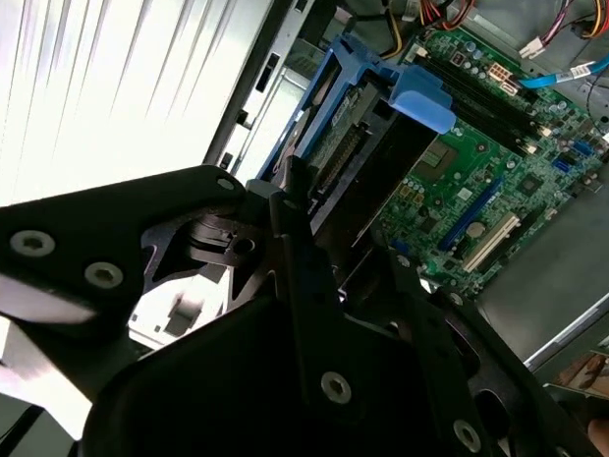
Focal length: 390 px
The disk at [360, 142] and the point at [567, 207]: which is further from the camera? the point at [567, 207]
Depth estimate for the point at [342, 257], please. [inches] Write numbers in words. six inches
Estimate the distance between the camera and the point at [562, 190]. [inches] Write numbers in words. seventeen inches
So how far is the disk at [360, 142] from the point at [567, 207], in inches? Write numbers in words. sixteen inches
